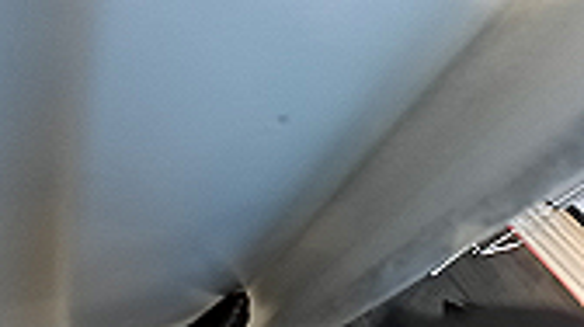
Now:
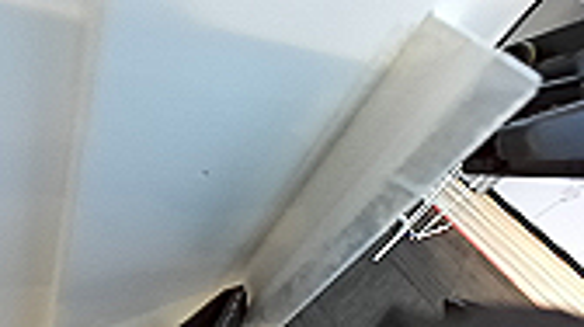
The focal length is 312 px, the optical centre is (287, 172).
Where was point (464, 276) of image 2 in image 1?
[532, 301]
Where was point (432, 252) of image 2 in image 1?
[498, 271]
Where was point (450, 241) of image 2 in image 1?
[519, 262]
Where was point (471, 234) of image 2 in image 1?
[545, 256]
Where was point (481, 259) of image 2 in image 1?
[556, 285]
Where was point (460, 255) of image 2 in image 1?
[531, 279]
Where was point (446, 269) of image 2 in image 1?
[514, 293]
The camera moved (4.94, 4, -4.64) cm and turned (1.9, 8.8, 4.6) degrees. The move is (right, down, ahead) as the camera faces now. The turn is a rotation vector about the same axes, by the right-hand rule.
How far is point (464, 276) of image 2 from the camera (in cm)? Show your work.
Same point in image 1: (532, 301)
Lens distortion: small
Corrected for the turn = (532, 301) rotated by (-1.9, -8.8, -4.6) degrees = (473, 283)
Disparity in x = 473 - 464 = 9 px, too small to triangulate
Estimated depth: about 198.0 cm
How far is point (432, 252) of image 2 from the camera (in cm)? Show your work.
Same point in image 1: (498, 271)
Lens distortion: small
Corrected for the turn = (498, 271) rotated by (-1.9, -8.8, -4.6) degrees = (443, 259)
Disparity in x = 443 - 432 = 11 px
Pixels from centre = 443 - 287 = 156 px
Depth = (focal length * move right - pixels from centre * move ahead) / disparity = (312 * 4.94 - 156 * (-4.64)) / 11 = (1541.28 - (-723.84)) / 11 = 2265.12 / 11 = 205.9 cm
